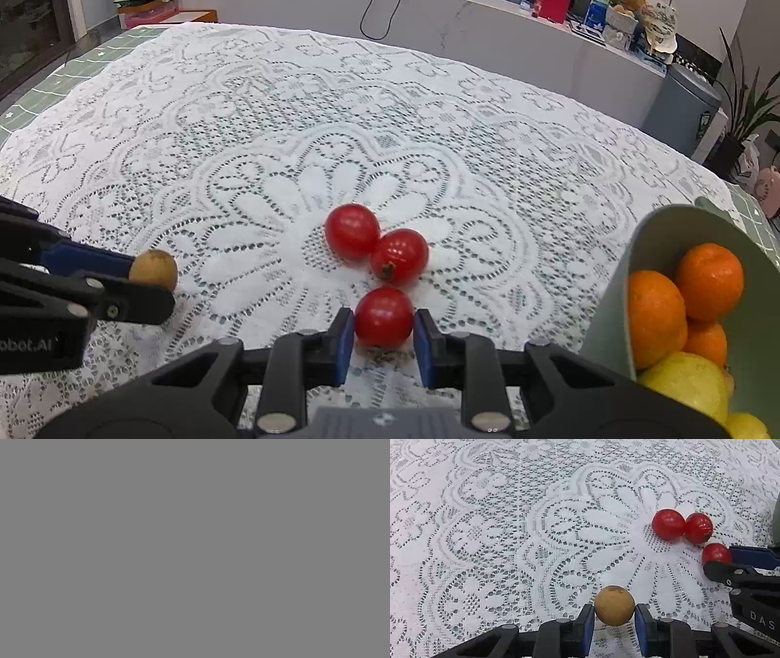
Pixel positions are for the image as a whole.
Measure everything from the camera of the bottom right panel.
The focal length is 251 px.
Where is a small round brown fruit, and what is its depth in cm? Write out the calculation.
Location: (615, 605)
Edge pixels: (609, 625), (617, 585)
Size in pixels = sqrt((617 - 609)^2 + (625 - 585)^2) = 41 px
Physical size: about 2.6 cm
Depth = focal length * physical size / size in pixels = 251 * 2.6 / 41 = 15.9 cm
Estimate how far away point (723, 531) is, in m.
0.269
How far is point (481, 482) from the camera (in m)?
0.252
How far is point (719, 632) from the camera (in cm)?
9.0
